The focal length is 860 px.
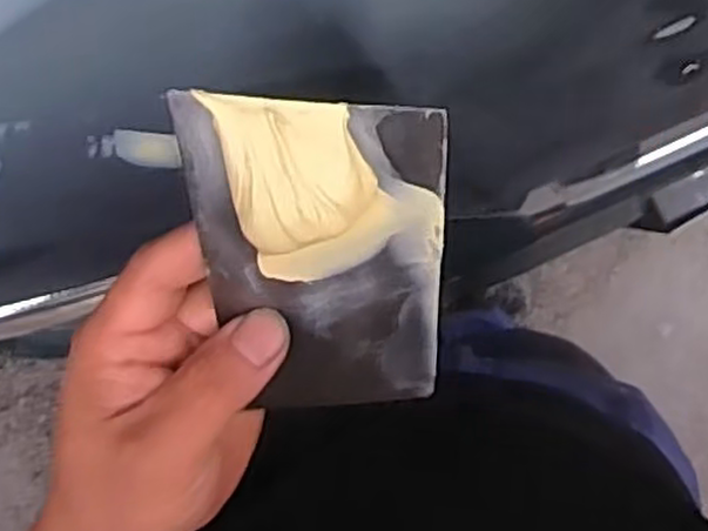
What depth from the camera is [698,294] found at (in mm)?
1377

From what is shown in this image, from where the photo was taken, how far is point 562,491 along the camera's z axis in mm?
395

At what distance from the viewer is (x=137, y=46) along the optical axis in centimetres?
30.0

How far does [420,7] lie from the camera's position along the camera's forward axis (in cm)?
29.9

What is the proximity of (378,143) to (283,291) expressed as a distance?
6.4 centimetres

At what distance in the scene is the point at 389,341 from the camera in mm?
297

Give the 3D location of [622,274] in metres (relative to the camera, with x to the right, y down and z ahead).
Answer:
(0.430, 0.014, 1.370)

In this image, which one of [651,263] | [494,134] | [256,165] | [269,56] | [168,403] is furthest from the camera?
[651,263]

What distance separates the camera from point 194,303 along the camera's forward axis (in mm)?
284

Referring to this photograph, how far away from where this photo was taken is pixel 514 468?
0.397 m

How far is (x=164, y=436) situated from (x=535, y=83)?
0.192 metres

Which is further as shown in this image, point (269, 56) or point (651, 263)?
point (651, 263)

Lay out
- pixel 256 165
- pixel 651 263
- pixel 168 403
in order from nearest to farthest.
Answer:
pixel 256 165, pixel 168 403, pixel 651 263

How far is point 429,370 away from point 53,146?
161 mm

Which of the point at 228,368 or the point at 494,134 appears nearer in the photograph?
the point at 228,368

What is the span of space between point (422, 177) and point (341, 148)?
28mm

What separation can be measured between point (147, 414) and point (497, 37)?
0.597 feet

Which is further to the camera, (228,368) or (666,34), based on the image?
(666,34)

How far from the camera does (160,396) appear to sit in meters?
0.270

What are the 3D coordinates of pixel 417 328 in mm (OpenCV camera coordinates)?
(22, 21, 293)

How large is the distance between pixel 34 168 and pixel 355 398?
0.148 m

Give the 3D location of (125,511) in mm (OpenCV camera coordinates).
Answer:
(-74, 79, 278)

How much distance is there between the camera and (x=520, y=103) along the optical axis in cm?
34.0
